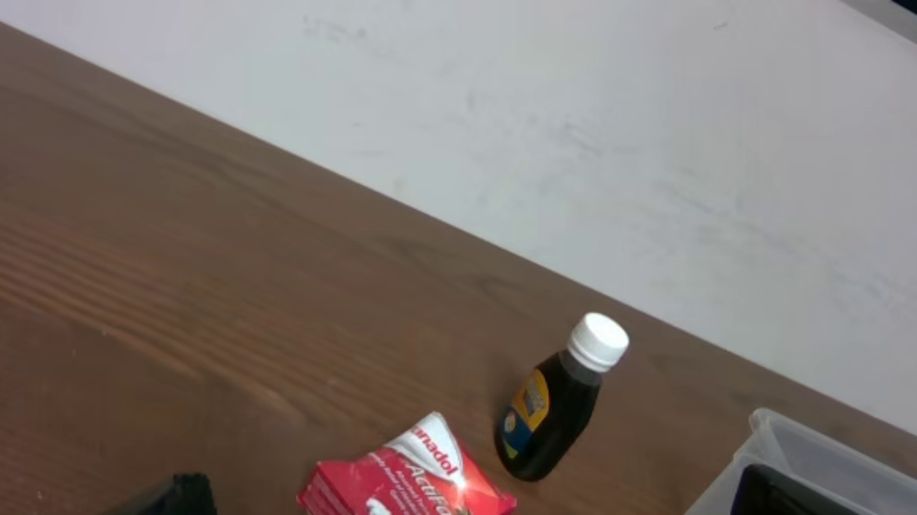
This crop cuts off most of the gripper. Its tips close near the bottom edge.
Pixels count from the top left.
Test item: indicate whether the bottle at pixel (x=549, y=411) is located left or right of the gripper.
right
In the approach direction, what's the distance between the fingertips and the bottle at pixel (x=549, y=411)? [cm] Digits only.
19.1
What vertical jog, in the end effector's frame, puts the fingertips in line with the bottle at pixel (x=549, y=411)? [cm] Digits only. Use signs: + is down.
12.6
